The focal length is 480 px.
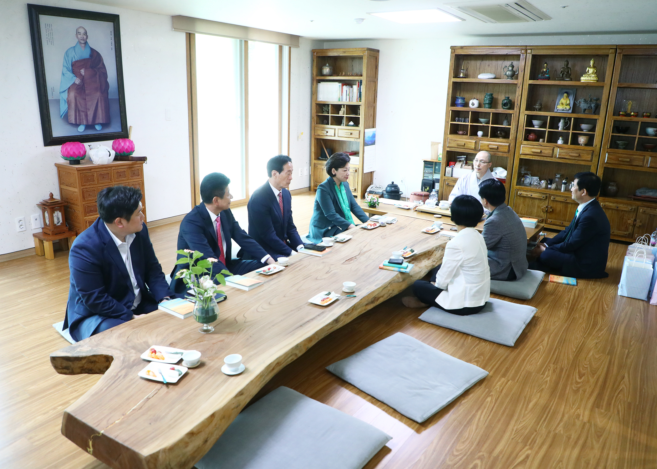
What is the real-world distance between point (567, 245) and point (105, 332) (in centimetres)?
405

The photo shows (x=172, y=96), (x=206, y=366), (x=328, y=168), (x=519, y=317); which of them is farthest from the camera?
(x=172, y=96)

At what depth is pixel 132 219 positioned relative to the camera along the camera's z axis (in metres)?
2.63

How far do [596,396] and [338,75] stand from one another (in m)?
6.63

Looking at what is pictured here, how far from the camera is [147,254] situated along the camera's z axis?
2951 millimetres

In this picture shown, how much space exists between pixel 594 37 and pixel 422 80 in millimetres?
2386

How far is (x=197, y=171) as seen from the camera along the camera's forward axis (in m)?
6.56

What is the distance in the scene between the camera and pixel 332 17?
214 inches

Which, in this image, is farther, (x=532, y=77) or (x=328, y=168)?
(x=532, y=77)

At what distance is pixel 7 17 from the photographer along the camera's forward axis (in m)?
4.41

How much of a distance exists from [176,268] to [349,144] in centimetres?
534

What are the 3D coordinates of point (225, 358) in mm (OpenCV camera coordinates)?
(-435, 524, 2008)

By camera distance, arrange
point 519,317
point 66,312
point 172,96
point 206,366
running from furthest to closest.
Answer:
1. point 172,96
2. point 519,317
3. point 66,312
4. point 206,366

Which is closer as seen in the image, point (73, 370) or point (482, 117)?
point (73, 370)

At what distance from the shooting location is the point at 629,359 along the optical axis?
3.12 m

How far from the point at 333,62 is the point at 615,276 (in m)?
5.61

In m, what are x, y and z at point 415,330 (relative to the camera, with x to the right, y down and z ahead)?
(0.62, 0.68, 3.36)

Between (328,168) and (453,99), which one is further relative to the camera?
(453,99)

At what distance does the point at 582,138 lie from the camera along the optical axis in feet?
19.8

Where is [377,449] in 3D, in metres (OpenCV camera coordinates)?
(0.22, 0.97, 2.14)

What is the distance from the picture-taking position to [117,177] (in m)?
5.13

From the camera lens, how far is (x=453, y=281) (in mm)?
3426

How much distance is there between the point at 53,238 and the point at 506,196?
564 cm
